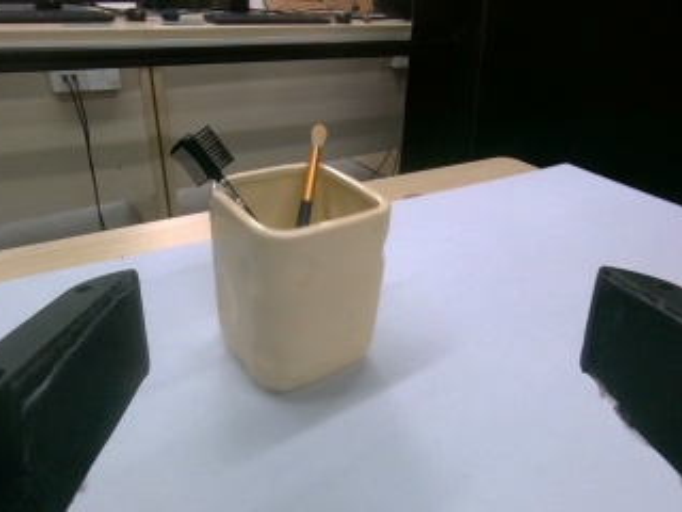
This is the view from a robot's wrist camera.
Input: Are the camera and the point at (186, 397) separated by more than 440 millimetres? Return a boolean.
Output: false
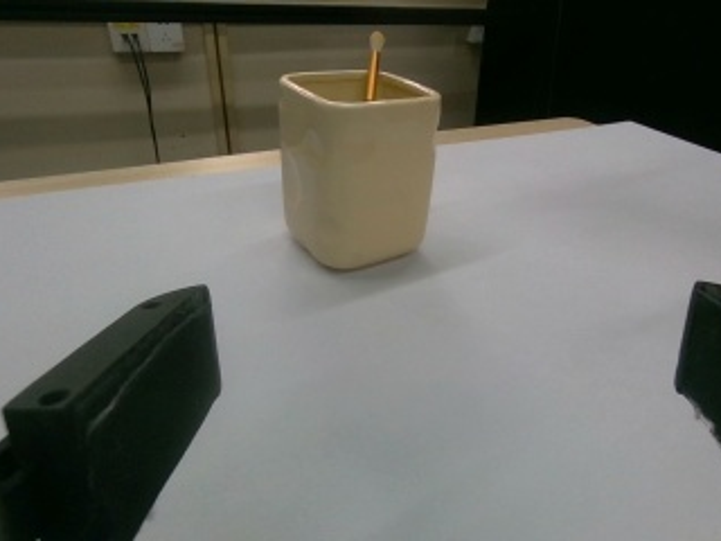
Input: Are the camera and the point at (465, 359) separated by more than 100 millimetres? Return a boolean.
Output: true
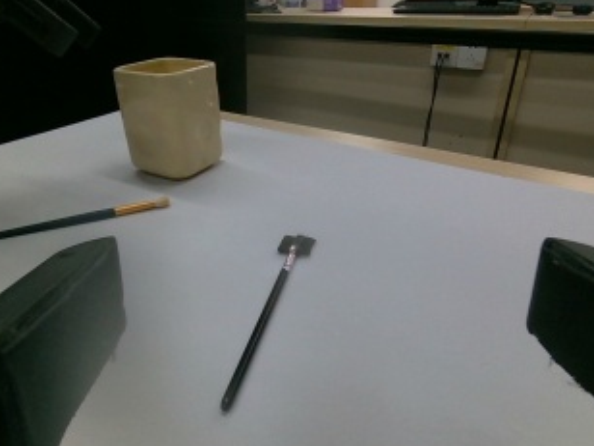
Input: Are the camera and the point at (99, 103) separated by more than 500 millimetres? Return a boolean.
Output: true
